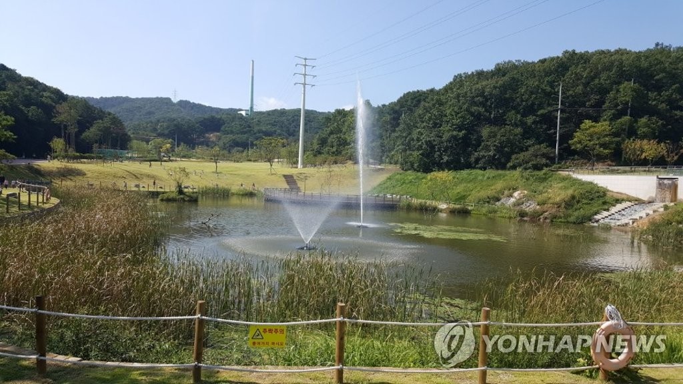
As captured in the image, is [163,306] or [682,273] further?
[682,273]

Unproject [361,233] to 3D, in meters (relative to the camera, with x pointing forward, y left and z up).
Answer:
(26.17, -1.10, -2.29)

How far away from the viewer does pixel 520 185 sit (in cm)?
4809

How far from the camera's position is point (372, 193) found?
63.4 m

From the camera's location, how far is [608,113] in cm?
5969

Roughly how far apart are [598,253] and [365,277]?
51.8ft

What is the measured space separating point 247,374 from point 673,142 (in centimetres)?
6722

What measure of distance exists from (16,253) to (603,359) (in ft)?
37.7

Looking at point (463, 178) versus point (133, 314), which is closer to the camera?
point (133, 314)

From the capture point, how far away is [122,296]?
888 centimetres

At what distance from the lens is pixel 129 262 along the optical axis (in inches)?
493

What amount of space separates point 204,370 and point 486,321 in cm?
385

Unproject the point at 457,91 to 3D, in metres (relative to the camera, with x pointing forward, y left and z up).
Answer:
(69.06, -17.04, 14.78)

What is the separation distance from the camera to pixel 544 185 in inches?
1822

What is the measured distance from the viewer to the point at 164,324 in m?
8.49

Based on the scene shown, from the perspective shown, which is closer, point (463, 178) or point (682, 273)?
point (682, 273)

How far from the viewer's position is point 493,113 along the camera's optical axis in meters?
63.5

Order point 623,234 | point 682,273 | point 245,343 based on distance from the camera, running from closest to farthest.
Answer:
point 245,343
point 682,273
point 623,234

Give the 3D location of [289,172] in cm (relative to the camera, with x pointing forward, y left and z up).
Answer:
(7150, 798, 300)

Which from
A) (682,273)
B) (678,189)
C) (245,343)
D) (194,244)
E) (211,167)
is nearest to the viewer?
(245,343)

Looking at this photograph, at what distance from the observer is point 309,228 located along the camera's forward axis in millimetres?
26922

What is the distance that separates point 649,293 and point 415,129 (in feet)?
201

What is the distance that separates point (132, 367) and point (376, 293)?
215 inches
